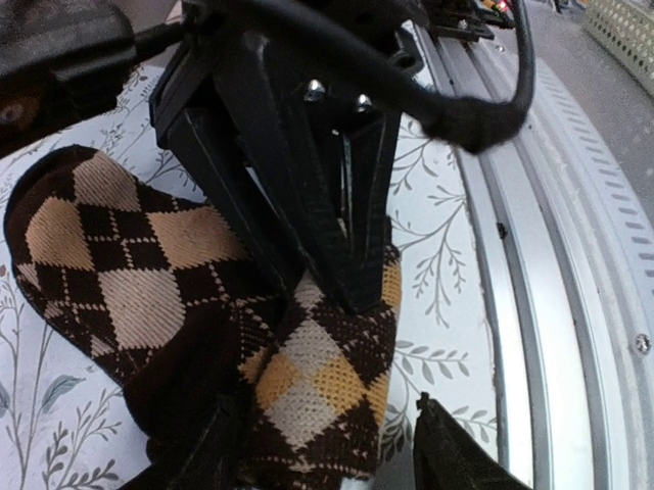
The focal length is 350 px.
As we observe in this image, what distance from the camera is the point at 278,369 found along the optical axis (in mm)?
81

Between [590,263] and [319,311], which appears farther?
[590,263]

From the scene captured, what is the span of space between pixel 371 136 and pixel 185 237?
0.277 ft

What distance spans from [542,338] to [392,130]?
100mm

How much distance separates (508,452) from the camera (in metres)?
0.09

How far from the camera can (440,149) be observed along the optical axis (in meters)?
0.18

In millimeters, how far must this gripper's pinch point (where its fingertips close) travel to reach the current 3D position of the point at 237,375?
29

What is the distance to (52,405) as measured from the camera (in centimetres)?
10.1

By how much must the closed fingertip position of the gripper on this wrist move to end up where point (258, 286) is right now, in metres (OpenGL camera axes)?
(-0.023, 0.036, -0.027)

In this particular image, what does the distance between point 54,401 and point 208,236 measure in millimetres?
99

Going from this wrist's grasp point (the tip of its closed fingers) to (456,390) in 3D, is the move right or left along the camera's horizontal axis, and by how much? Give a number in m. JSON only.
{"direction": "right", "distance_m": 0.046}

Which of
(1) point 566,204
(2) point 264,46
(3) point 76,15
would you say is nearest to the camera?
(3) point 76,15

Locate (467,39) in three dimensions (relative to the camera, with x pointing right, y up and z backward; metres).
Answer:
(0.138, 0.192, -0.277)

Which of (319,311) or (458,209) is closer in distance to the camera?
(319,311)

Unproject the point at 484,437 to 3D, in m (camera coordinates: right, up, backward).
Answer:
(0.055, -0.068, -0.098)

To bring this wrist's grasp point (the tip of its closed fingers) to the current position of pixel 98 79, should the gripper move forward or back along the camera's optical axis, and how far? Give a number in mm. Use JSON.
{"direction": "back", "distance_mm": 32}

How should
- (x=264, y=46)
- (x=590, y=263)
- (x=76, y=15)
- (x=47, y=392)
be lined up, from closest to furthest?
(x=76, y=15)
(x=264, y=46)
(x=47, y=392)
(x=590, y=263)

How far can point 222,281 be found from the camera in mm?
121

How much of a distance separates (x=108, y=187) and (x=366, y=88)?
5.62 inches

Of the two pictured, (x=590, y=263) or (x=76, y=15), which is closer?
(x=76, y=15)

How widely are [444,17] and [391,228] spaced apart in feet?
0.98

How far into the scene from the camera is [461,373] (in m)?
0.11

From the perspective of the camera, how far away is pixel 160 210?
5.82 inches

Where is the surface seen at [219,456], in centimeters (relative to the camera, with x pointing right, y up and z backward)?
(-2.7, -5.6, -7.5)

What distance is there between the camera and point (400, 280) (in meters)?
0.11

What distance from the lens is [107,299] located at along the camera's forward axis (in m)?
0.12
